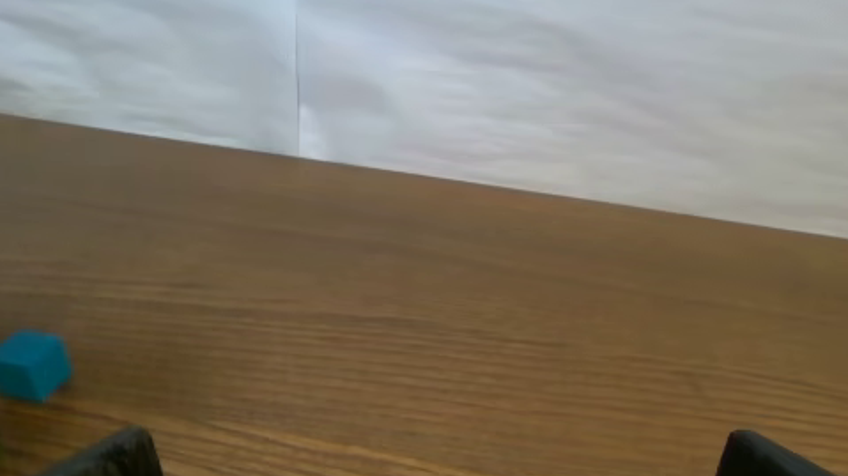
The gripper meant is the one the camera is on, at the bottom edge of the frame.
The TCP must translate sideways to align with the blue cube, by 0.225 m to the left.
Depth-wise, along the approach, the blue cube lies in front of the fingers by 0.176 m.
